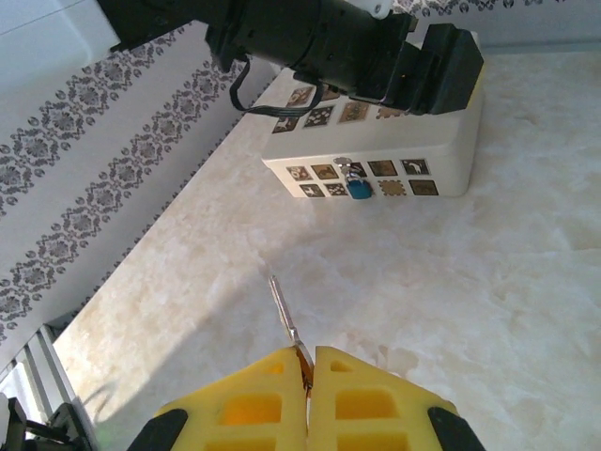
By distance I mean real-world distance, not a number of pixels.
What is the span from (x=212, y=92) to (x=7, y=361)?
0.63m

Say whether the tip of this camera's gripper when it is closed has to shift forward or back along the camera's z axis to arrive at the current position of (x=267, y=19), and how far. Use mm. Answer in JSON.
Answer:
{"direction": "forward", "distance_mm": 129}

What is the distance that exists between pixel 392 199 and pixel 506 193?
12.1cm

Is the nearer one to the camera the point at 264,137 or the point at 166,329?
the point at 166,329

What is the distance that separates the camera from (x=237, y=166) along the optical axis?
65.3 cm

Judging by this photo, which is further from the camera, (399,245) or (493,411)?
(399,245)

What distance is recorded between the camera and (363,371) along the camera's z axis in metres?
0.08

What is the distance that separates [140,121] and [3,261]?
1.079 feet

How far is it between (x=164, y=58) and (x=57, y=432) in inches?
24.50

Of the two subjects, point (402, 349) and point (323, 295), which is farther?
point (323, 295)

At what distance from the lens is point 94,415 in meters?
0.48

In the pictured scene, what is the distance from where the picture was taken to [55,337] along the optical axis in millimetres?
645

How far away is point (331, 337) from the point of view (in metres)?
0.38

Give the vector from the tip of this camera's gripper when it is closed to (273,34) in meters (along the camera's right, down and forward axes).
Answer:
(-0.018, -0.158, 0.137)

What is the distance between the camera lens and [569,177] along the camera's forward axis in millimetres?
357

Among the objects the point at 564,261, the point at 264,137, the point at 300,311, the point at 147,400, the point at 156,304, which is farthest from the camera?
the point at 264,137

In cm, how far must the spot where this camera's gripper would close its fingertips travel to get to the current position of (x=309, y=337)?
31.3

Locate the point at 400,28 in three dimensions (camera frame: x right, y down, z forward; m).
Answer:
(0.069, -0.139, 0.254)

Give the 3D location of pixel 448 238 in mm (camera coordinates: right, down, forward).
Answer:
(153, 9, 383)

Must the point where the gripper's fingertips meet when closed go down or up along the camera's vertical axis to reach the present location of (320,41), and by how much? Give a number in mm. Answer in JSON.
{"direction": "up", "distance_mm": 161}

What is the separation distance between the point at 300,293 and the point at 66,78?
51.9 centimetres

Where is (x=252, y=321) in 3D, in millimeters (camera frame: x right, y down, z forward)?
(-58, 111, 444)

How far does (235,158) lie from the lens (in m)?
0.67

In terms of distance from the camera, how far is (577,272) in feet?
1.01

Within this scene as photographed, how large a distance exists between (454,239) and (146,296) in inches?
17.82

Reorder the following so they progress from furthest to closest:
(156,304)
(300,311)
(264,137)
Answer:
(264,137) > (156,304) > (300,311)

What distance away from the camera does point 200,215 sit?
62.3cm
